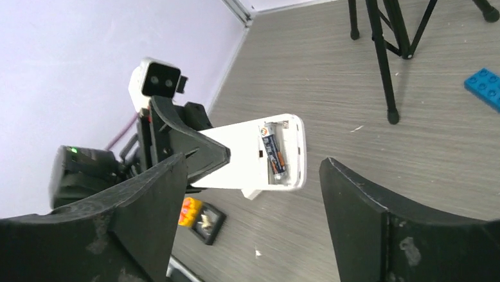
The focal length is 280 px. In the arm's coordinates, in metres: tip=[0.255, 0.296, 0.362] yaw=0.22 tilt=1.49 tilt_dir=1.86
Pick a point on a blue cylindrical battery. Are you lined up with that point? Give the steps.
Blue cylindrical battery: at (276, 160)
Spot straight below the gripper: (408, 255)
Offset right in the image: about -0.012 m
Offset up in the image: about 0.023 m
Image right, in the arm's axes = (cos(yaw), sin(yaw)) = (cos(0.22), sin(0.22)) = (0.976, 0.218)
Image up, in the arm's axes = (-sin(yaw), cos(yaw)) = (-0.218, 0.976)
Move = offset right * image right + offset up * image up = -0.012 * (0.976, 0.218) + 0.023 * (-0.218, 0.976) = (-0.017, 0.020) m
Target = tip + move = (0.255, 0.296) + (-0.017, 0.020) = (0.238, 0.316) m
Length of the move = sqrt((-0.017)^2 + 0.020^2) = 0.026 m
Lined up (within 0.02 m)? 0.026 >= 0.02, so no
